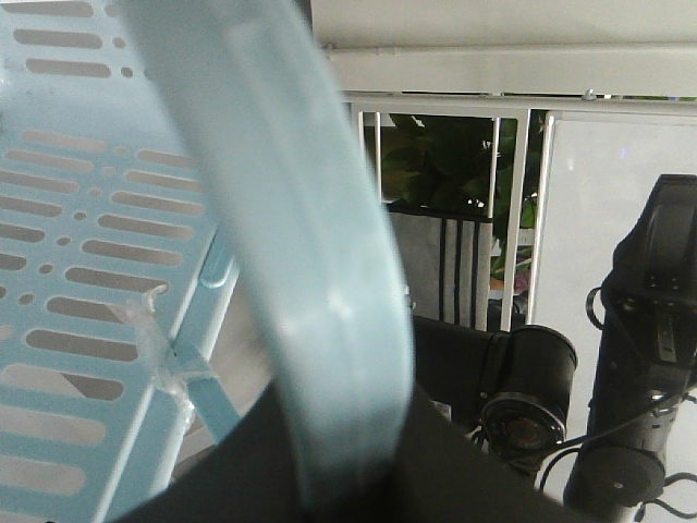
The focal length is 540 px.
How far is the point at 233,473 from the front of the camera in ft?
0.221

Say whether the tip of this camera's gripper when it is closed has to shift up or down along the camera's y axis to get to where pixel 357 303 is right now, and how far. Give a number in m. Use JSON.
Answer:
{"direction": "up", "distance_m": 0.022}

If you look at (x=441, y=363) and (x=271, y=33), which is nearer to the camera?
(x=271, y=33)

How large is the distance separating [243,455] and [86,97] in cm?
30.7

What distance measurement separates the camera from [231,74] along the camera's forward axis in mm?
62

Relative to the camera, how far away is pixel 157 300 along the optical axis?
0.252 metres

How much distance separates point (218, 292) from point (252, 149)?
20.7 cm

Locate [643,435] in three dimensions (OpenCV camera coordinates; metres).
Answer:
(0.211, 0.136, 0.372)

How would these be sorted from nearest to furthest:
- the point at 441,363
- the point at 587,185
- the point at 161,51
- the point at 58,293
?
the point at 161,51 < the point at 58,293 < the point at 441,363 < the point at 587,185

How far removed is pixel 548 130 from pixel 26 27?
96.9 cm

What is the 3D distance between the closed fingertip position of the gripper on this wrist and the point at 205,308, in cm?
14.7

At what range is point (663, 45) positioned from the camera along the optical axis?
982mm

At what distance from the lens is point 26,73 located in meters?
0.313

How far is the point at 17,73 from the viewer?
31.2 cm

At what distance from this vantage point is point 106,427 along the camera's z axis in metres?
0.208

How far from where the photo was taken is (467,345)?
42.0 cm

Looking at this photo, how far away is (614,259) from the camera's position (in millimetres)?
354

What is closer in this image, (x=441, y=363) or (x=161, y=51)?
(x=161, y=51)

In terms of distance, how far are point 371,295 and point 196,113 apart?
0.030 metres

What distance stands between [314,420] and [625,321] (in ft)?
1.101

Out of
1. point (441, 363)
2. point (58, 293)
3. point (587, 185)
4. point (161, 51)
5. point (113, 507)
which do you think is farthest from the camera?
point (587, 185)

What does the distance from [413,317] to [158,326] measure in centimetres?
25.7

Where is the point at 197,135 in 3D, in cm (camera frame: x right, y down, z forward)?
(-1.6, -1.2, 6.1)

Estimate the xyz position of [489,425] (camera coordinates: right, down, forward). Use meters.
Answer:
(0.124, 0.153, 0.439)

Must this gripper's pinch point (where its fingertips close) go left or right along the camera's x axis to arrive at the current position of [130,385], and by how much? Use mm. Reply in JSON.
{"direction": "left", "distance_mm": 84}

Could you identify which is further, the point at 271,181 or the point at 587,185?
the point at 587,185

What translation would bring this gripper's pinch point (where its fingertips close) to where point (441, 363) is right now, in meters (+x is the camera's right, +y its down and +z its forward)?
(0.083, 0.070, 0.308)
